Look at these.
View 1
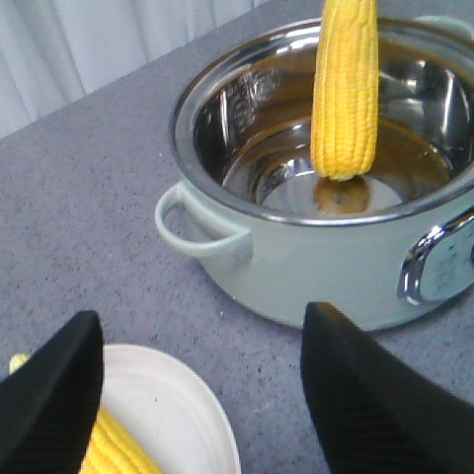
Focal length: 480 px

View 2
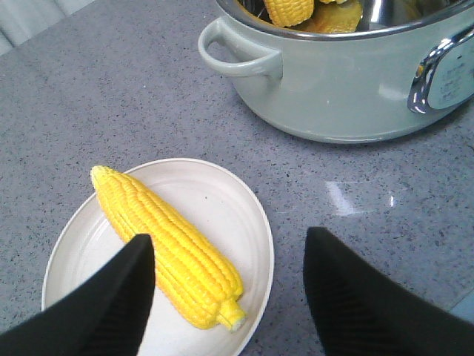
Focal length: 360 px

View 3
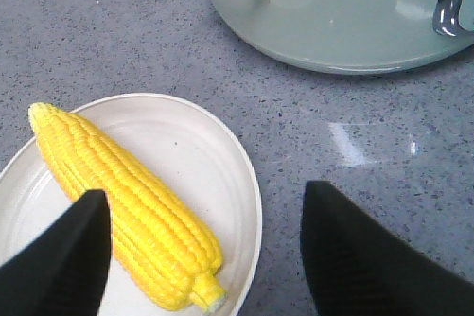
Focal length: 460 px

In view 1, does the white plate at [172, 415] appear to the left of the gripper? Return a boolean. True
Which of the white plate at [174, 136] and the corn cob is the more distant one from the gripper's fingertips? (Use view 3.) white plate
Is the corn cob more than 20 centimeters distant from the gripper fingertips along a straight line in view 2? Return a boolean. False
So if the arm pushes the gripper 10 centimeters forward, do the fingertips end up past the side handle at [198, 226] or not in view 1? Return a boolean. False
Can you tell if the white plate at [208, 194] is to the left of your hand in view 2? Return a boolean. True
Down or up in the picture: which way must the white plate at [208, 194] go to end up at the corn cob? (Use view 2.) down
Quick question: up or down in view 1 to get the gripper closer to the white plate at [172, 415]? down
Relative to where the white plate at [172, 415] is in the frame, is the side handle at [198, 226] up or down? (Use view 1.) up
